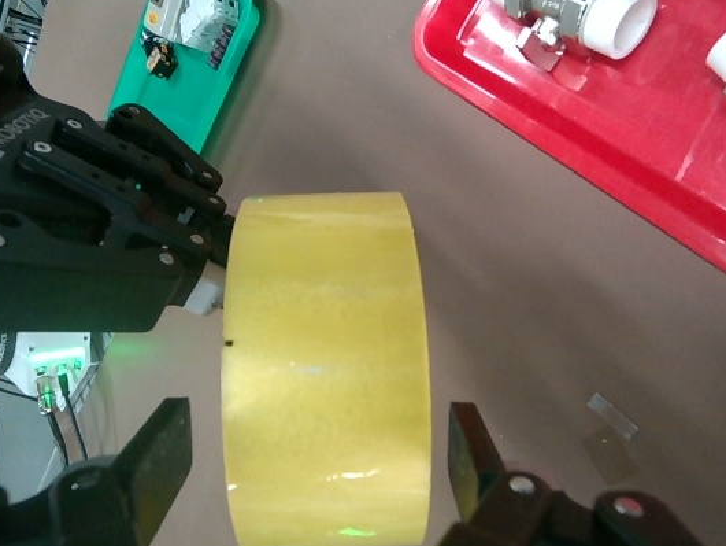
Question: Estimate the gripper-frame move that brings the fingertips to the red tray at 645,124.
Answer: 7.6in to the right / 4.1in up / 7.0in forward

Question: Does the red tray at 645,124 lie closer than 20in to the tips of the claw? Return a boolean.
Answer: true

